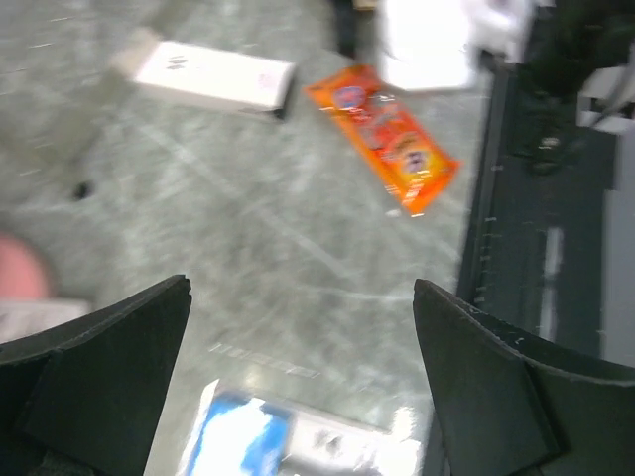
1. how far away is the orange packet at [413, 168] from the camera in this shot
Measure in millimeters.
392
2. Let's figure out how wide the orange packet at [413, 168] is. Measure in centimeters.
6.9
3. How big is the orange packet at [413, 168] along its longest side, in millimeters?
173
